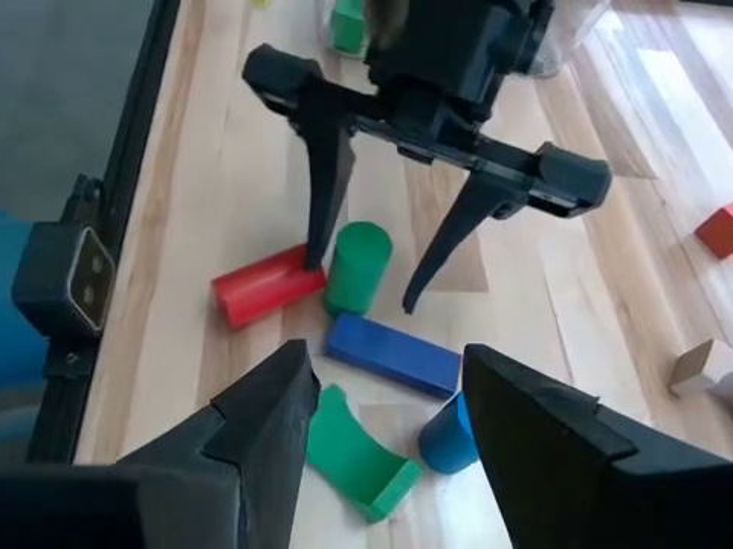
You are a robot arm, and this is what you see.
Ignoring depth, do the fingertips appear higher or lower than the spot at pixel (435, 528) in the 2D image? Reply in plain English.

In the 2D image, the fingertips appear higher than the spot at pixel (435, 528).

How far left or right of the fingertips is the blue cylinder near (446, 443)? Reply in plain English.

Maybe 1.5in to the right.

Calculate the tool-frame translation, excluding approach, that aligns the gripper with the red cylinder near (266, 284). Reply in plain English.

You'd move 2.1in to the left and 1.7in down.

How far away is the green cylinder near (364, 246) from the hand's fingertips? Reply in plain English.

My estimate: 5.9in.

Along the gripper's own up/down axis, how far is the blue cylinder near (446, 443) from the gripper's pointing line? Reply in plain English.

Jog 3.9in down.

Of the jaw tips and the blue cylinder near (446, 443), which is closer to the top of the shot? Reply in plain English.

The jaw tips are nearer the top of the shot than the blue cylinder near (446, 443).

